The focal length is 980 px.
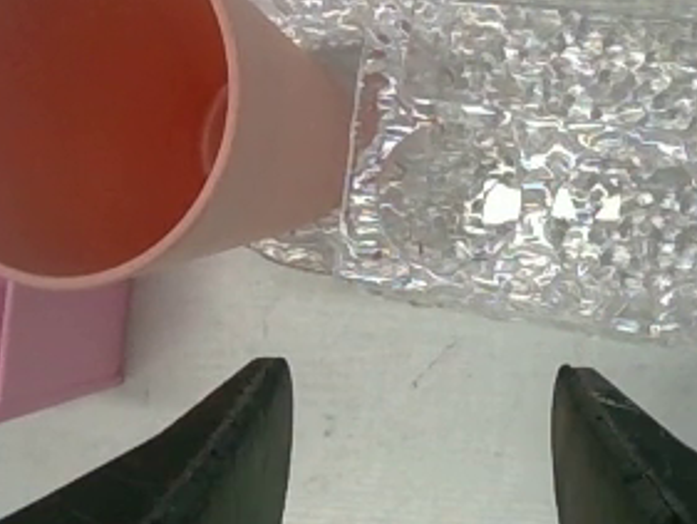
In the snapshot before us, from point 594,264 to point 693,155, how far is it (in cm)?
4.7

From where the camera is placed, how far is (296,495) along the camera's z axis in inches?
13.71

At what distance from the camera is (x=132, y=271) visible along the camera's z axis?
0.713 feet

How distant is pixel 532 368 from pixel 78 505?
0.245 metres

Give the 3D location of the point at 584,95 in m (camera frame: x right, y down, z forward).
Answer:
(0.076, -0.053, 0.309)

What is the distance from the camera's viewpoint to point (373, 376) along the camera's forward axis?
1.110 feet

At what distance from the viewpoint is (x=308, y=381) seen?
34.6 cm

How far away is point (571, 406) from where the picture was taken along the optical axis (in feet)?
0.416

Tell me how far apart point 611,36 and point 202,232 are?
159 mm

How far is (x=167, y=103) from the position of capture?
0.327 metres

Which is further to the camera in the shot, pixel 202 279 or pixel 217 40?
pixel 202 279

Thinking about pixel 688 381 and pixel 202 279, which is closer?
pixel 688 381

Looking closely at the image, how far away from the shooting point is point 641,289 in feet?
1.010

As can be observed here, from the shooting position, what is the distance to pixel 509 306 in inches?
12.62

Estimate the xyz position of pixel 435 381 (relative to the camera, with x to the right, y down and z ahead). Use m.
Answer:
(0.030, 0.040, 0.331)

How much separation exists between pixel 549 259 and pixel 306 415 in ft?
0.335

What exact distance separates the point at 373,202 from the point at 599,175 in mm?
75

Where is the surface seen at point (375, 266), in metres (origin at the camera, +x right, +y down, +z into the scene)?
(0.010, 0.002, 0.332)

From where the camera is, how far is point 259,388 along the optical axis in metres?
0.130

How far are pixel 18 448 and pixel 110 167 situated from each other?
5.50 inches
